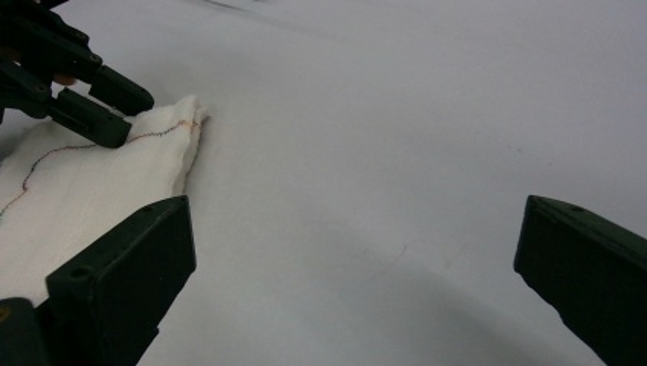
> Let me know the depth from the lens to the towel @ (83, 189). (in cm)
18.8 cm
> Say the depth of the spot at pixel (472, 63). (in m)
0.217 m
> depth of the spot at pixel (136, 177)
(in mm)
185 mm
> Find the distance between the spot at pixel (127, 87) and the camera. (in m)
0.228 m
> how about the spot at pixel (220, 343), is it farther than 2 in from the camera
Yes
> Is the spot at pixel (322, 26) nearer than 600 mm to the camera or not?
Yes
